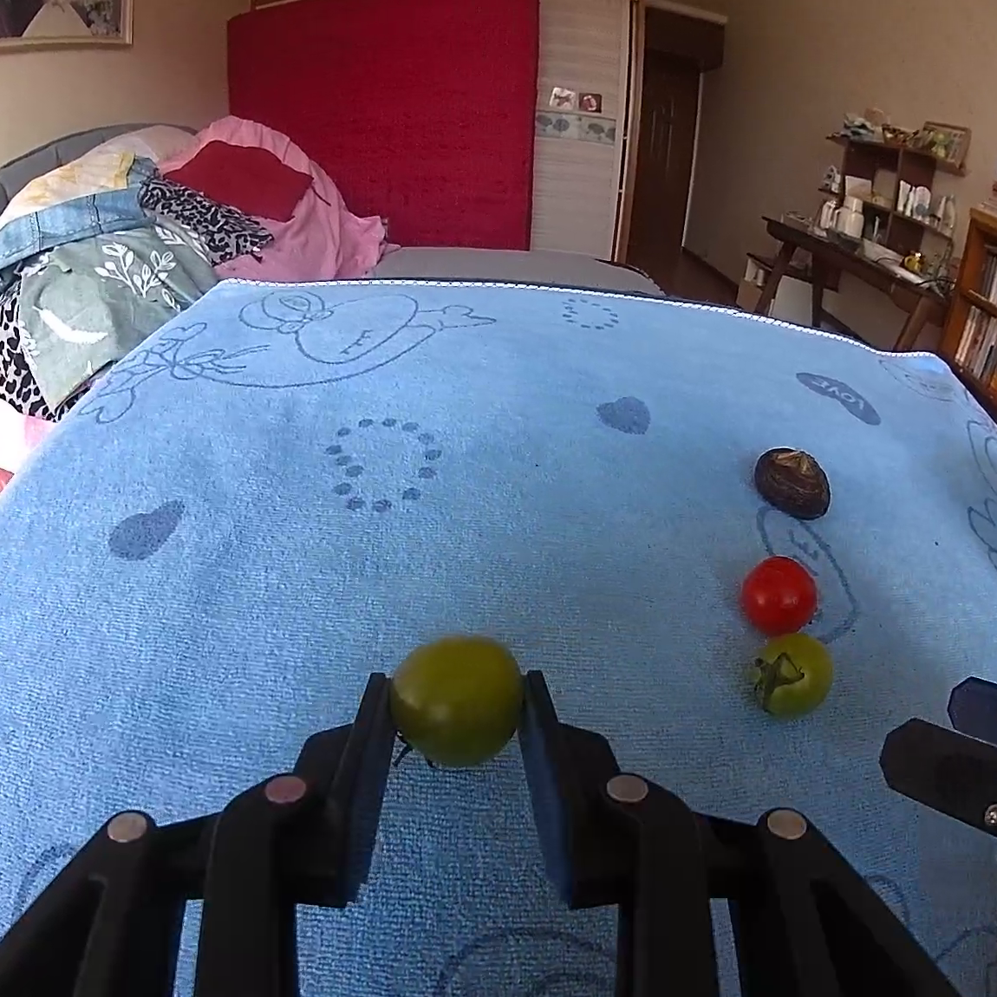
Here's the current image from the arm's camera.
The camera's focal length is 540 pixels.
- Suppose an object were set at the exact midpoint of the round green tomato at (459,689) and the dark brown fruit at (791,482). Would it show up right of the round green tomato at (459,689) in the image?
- yes
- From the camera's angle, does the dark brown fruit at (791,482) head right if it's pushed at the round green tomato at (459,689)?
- no
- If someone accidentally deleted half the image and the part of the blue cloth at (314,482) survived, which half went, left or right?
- right
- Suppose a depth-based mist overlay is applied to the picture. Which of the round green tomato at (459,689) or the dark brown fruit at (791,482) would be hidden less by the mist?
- the round green tomato
